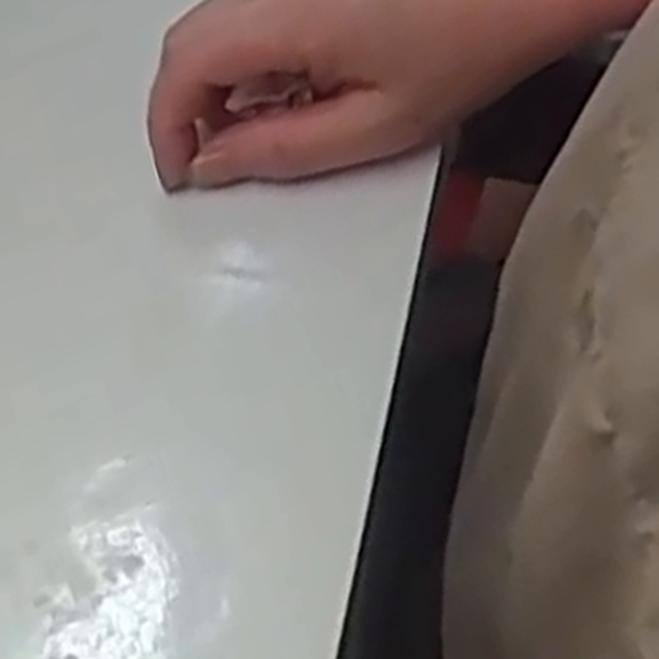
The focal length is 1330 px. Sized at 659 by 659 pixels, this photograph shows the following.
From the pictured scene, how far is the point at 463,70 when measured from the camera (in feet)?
1.37

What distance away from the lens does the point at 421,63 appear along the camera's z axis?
0.41 metres

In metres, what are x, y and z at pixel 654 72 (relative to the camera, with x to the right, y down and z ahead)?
(0.069, -0.055, 0.286)

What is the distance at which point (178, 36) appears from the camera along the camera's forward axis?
15.91 inches

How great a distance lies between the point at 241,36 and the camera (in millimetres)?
398

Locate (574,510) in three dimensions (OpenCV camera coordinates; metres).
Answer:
(0.053, 0.039, 0.299)

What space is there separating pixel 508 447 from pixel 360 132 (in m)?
0.12

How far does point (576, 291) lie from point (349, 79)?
0.451ft

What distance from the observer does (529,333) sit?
340mm

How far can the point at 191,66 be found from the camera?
1.313 feet

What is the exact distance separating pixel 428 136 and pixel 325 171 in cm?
3.5

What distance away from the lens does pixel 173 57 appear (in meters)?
0.40

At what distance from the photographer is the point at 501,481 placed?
1.158 ft

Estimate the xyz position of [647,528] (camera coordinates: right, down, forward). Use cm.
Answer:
(6.2, 3.9, 27.3)

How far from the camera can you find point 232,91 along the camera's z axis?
1.365 feet
